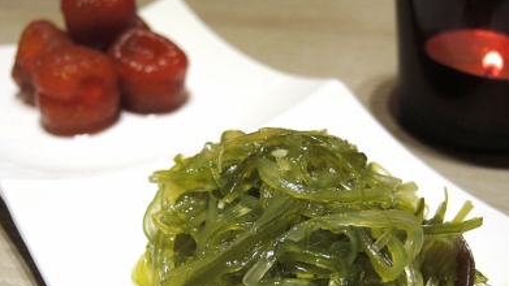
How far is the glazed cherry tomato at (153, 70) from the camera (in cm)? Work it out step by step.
Edge pixels: (148, 29), (148, 113)
True size ≈ 2.7 cm
Size in pixels = 113 − 29 = 84 px
Focal length ≈ 630 px
Distance = focal length × true size / size in pixels = 630 × 2.7 / 84 = 20.2 cm
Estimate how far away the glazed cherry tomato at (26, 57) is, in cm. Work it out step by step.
Edge pixels: (63, 30), (22, 98)
True size ≈ 2.6 cm
Size in pixels = √((63 − 22)² + (98 − 30)²) = 79 px
Distance = focal length × true size / size in pixels = 630 × 2.6 / 79 = 20.7 cm
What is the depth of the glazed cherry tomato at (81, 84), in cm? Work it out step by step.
Edge pixels: (72, 43), (72, 136)
True size ≈ 2.7 cm
Size in pixels = 136 − 43 = 93 px
Distance = focal length × true size / size in pixels = 630 × 2.7 / 93 = 18.3 cm
